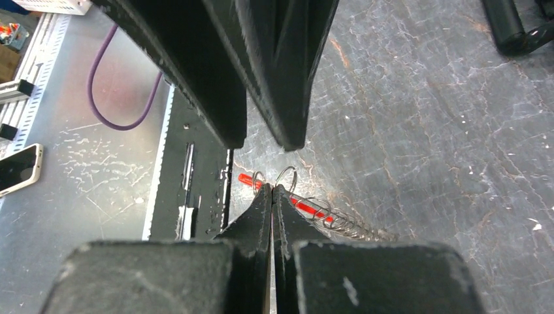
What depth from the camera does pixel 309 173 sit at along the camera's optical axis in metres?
0.359

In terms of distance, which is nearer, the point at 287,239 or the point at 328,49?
the point at 287,239

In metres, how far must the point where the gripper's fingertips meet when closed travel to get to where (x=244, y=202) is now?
0.230

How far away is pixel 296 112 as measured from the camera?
111 mm

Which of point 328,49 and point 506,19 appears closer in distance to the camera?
point 506,19

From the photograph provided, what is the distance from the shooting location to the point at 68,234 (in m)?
0.446

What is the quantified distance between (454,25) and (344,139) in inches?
8.19

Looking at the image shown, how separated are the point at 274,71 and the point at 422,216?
274mm

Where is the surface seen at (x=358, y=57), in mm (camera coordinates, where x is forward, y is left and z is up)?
(393, -116, 141)

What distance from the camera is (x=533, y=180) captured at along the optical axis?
282mm

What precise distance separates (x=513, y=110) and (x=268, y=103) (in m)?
0.339

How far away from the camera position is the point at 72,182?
48.3cm

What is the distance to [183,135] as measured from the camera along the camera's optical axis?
17.33 inches

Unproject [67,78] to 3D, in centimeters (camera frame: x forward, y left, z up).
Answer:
(59.6, 44.3, 17.0)

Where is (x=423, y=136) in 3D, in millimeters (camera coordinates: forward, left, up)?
(330, -174, 25)

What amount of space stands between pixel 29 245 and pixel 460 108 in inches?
26.45

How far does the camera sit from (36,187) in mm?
508

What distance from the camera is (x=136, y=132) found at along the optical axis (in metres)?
0.476

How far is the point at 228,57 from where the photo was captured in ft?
0.423

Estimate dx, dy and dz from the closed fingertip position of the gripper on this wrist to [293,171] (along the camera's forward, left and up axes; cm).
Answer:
(21.6, -2.5, -0.1)

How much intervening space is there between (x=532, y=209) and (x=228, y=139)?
314 millimetres

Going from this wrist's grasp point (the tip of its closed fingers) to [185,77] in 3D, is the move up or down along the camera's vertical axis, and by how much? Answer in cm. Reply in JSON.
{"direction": "up", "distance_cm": 4.9}

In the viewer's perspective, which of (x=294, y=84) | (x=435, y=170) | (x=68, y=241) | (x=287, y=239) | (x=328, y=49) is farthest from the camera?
(x=68, y=241)

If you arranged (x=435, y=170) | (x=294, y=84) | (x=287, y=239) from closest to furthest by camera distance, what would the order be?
(x=287, y=239) → (x=294, y=84) → (x=435, y=170)

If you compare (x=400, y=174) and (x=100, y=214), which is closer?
(x=400, y=174)

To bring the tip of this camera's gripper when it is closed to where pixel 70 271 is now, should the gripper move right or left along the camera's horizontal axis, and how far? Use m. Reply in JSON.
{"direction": "left", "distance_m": 0.022}

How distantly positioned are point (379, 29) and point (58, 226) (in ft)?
1.926
